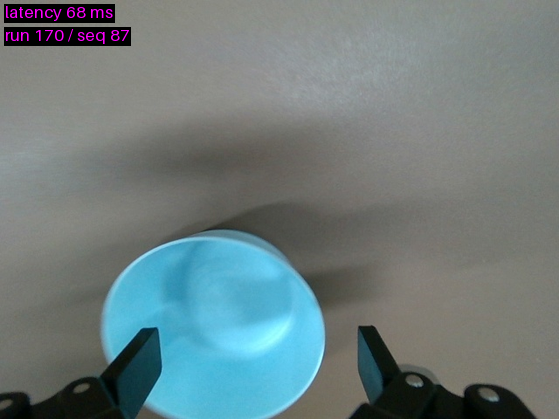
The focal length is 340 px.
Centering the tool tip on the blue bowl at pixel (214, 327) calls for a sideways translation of 3.4 cm left.
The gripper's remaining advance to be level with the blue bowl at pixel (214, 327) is 6.1 cm.
